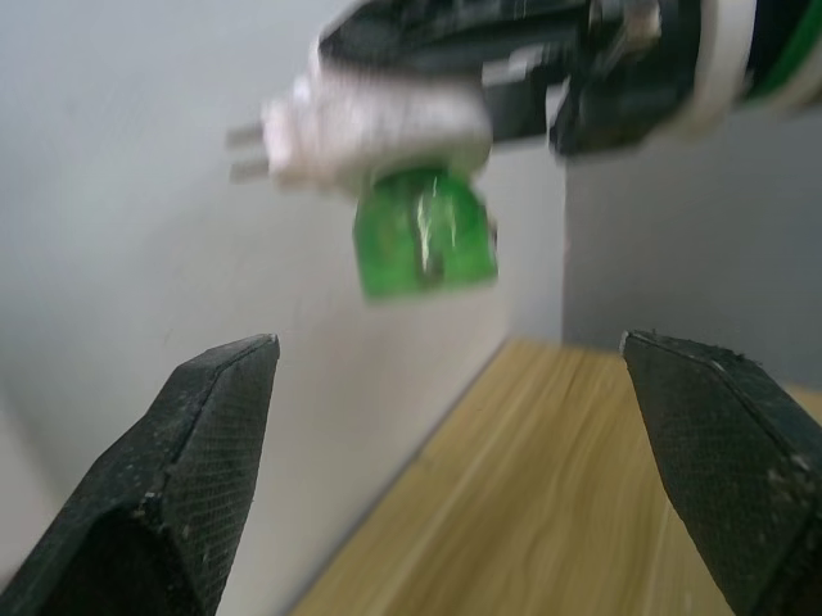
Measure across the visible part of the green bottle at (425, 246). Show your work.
True size ≈ 3.0 cm
Opposite edges: (413, 169), (433, 290)
Apparent size = √((433 - 413)² + (290 - 169)²) = 123 px
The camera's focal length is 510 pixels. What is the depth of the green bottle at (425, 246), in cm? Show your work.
Distance from the camera = focal length × true size / apparent size = 510 × 3.0 / 123 = 12.4 cm
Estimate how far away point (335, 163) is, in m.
0.122
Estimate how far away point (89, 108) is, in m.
0.205
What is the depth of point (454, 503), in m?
0.400
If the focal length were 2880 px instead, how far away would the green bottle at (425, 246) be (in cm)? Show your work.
Distance from the camera = focal length × true size / apparent size = 2880 × 3.0 / 123 = 70.2 cm
